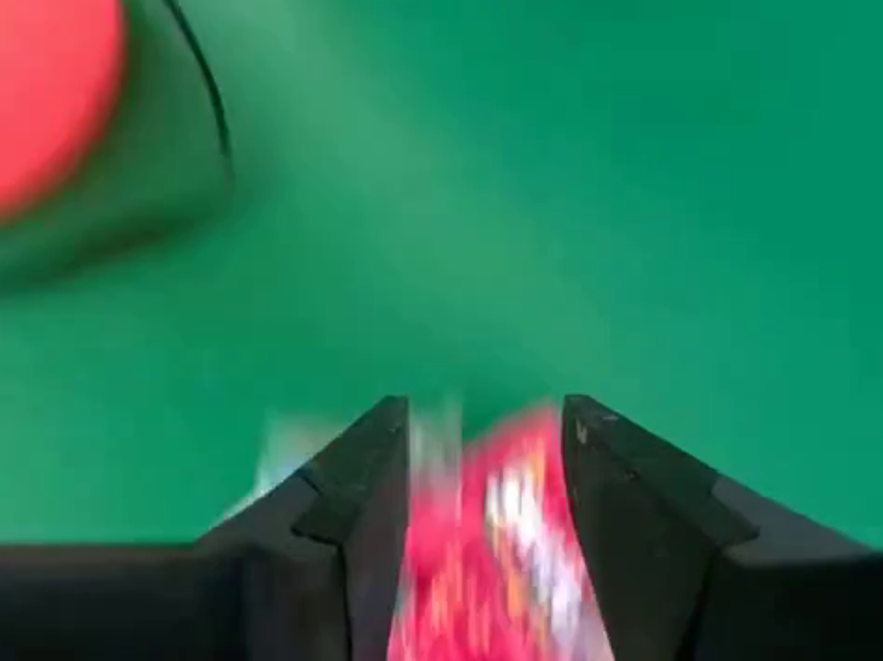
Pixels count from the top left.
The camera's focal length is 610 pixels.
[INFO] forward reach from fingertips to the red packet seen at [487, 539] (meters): 0.057
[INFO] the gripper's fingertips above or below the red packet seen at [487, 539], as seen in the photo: above
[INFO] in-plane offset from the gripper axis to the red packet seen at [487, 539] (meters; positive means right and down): (0.007, 0.074)
